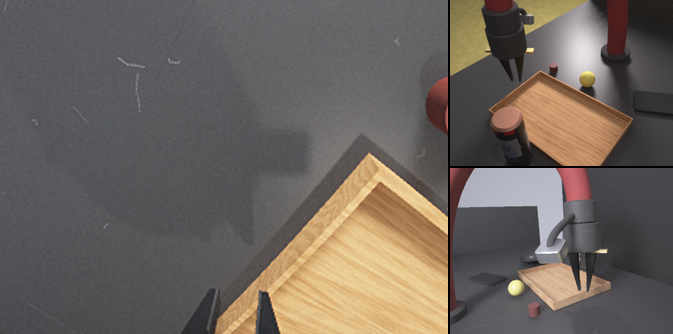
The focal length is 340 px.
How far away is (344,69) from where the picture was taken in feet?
0.410

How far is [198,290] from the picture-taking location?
0.595 feet

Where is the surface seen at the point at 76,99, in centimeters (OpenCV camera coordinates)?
(-7.1, -3.2, 15.2)

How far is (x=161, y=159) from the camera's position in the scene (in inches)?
6.09

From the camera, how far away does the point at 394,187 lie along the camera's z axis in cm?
11.9

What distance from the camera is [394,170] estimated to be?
0.446 ft

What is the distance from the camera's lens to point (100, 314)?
0.209 m

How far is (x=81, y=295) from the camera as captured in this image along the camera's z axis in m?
0.205

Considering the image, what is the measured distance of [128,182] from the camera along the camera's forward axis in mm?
163

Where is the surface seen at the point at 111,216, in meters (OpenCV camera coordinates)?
(-0.060, 0.026, 0.173)

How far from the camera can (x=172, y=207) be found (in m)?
0.164

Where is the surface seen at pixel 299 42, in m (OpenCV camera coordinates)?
(0.029, -0.049, 0.125)
